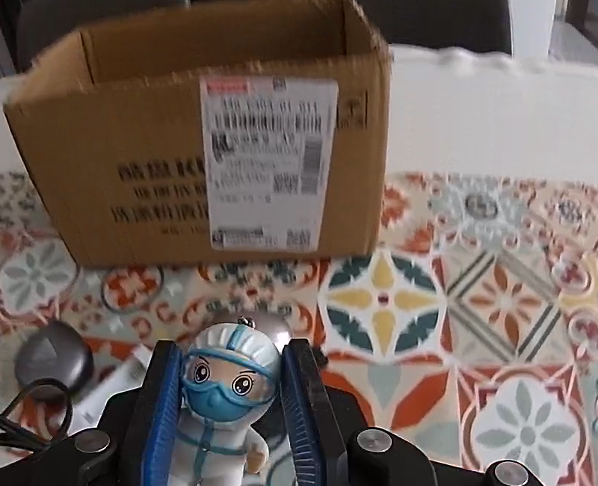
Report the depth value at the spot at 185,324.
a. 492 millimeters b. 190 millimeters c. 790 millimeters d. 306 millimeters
d
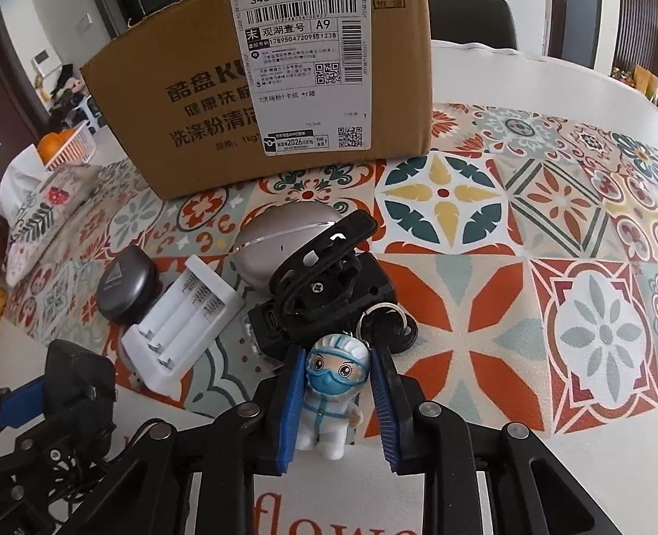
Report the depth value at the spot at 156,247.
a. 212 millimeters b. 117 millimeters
a
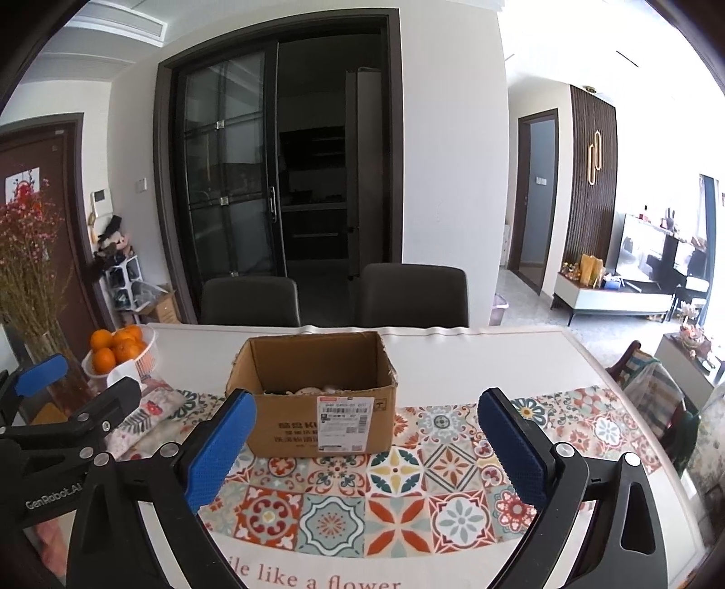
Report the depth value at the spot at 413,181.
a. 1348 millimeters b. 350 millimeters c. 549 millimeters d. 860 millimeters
a
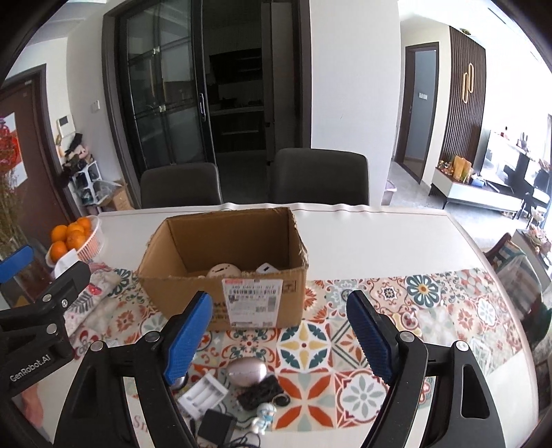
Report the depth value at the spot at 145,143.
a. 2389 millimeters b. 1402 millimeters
b
